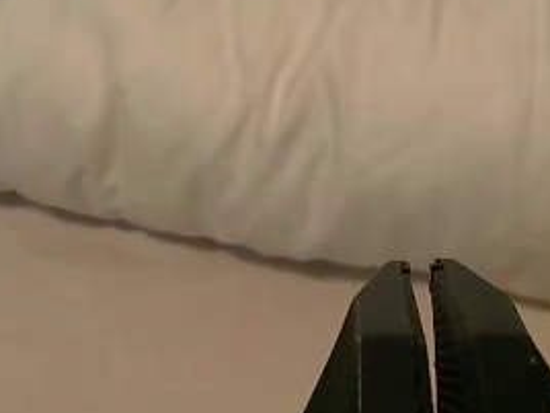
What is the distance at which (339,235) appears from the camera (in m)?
0.295

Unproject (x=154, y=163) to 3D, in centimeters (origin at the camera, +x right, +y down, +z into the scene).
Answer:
(-4.1, -1.5, 29.4)

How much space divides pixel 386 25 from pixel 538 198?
0.075 m

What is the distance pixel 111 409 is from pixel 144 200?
0.074 meters

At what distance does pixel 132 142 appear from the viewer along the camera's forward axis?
0.292 m

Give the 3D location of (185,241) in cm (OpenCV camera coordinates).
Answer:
(-3.4, 1.3, 32.8)

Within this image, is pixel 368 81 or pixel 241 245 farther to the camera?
pixel 241 245

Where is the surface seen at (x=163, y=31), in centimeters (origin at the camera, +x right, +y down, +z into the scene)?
(-3.7, -5.9, 28.4)

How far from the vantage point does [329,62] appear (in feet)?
0.882

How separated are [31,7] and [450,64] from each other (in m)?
0.146

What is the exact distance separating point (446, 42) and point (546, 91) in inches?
1.39

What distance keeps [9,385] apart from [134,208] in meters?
0.075

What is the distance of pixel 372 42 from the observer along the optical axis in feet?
0.877

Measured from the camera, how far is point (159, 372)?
0.301 m

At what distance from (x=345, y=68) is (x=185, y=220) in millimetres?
86

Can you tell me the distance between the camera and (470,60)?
0.259m

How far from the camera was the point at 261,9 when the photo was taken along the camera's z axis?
0.280 metres

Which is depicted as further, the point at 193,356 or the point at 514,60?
the point at 193,356

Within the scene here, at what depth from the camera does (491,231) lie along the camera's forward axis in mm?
278

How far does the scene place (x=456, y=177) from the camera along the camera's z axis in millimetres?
268
